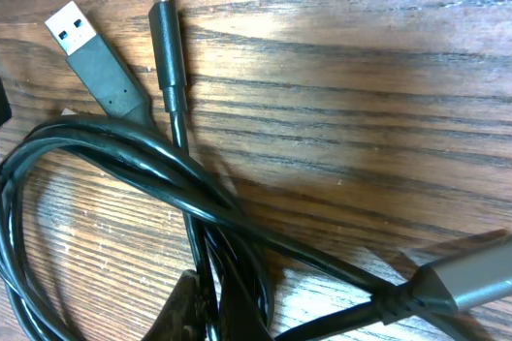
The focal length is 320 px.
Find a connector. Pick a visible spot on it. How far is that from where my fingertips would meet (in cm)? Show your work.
Where the fingertips would meet: at (216, 288), depth ≈ 9.5 cm
Connector: at (98, 66), depth ≈ 9.6 cm
Ahead = object depth − fingertip depth = 9.6 − 9.5 = 0.1 cm
Right of the fingertips ≈ -3.6 cm
Down from the fingertips ≈ -6.8 cm
Total distance = √(ahead² + right² + down²) = √(0.1² + (-3.6)² + (-6.8)²) = 7.7 cm
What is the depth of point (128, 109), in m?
0.10
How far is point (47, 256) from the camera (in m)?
0.15
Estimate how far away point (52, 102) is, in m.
0.12
